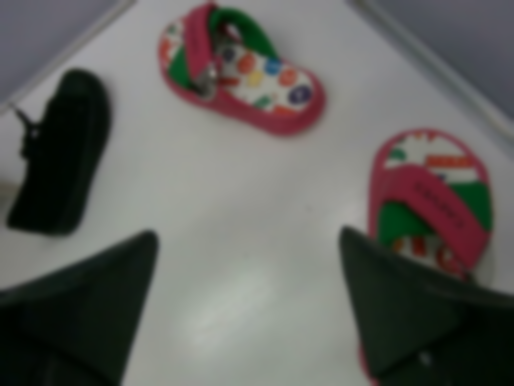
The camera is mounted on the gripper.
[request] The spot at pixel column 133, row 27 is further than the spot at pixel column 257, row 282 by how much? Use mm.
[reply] 154
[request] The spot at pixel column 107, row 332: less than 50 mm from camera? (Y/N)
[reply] N.
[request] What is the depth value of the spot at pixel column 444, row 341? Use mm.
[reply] 66
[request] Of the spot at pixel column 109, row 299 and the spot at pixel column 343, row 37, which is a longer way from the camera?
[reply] spot at pixel column 343, row 37
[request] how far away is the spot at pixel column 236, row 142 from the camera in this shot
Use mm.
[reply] 409
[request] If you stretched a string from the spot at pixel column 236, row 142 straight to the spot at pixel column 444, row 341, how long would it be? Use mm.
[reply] 363
